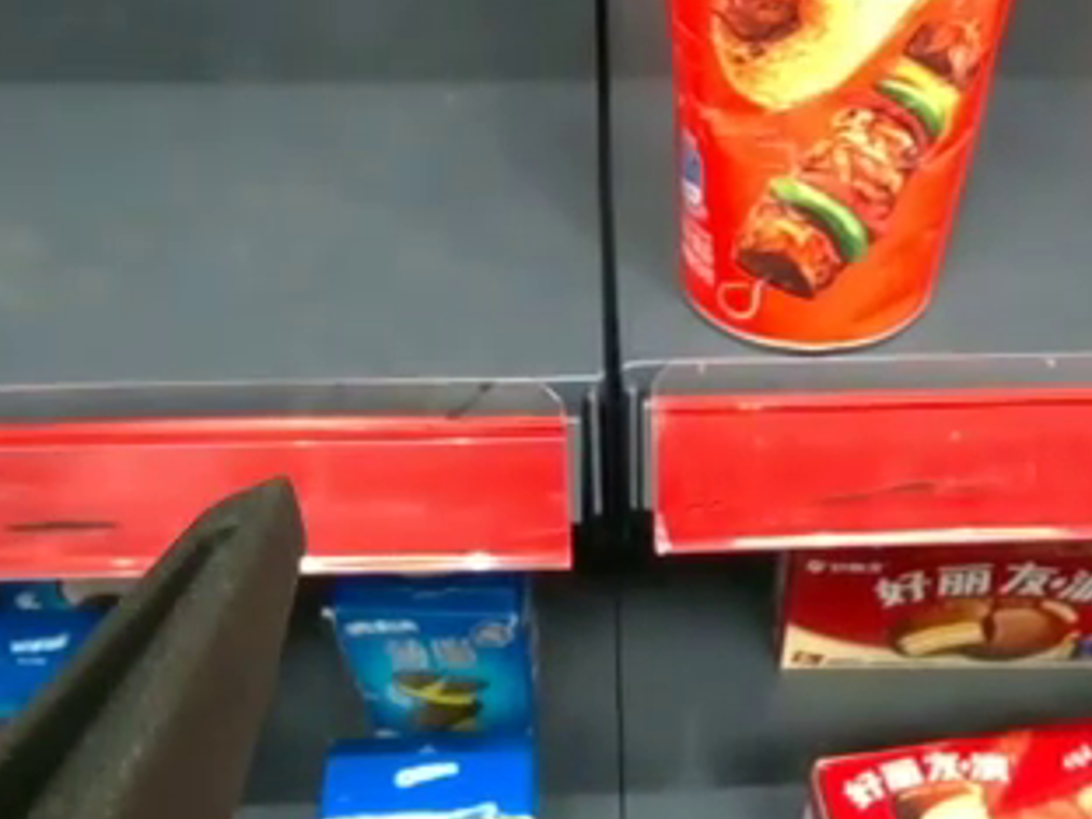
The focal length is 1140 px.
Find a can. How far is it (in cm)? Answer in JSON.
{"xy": [838, 19], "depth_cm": 22.8}
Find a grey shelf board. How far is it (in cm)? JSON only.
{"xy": [47, 169], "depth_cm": 32.5}
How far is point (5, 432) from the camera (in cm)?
27.3
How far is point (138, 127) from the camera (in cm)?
33.7
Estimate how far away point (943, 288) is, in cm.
29.3
